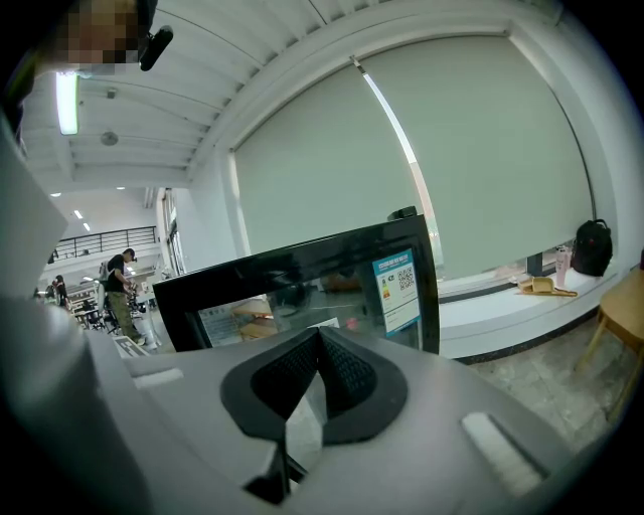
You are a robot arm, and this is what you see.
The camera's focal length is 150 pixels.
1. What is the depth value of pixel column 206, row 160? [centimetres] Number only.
159.5
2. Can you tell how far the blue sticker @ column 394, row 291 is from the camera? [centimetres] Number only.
18.2
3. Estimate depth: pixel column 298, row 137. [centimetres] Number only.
115.6
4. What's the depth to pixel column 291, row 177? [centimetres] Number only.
125.6
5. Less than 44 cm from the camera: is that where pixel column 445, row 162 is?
no
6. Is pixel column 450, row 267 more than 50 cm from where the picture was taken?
yes
